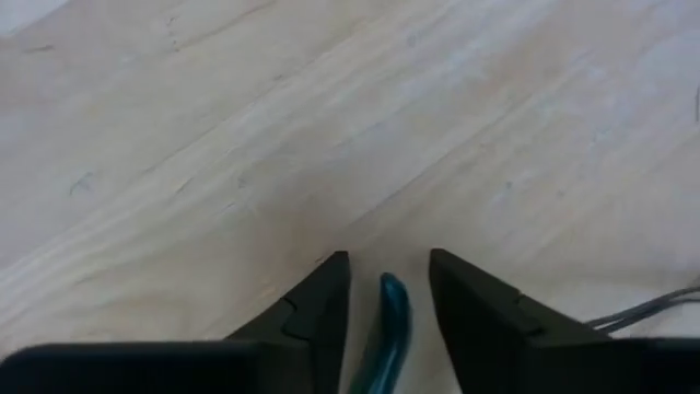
<question>What's the depth to pixel (518, 316)? (in centimetres) Reply in plain English.</question>
<answer>The distance between the lens and pixel (518, 316) is 6.4 cm.</answer>
<question>For this image, is pixel (532, 239) less than 6.4 cm away from the camera?</question>
<answer>no</answer>
<question>What's the depth of pixel (469, 113) in this frame? (in centimetres) Reply in plain English.</question>
<answer>Relative to the camera, pixel (469, 113) sits at a depth of 11.0 cm.</answer>
<question>How far is pixel (558, 25) to pixel (273, 159)? (in centimetres) Reply in plain English.</question>
<answer>Taking depth into account, pixel (558, 25) and pixel (273, 159) are 9.8 cm apart.</answer>
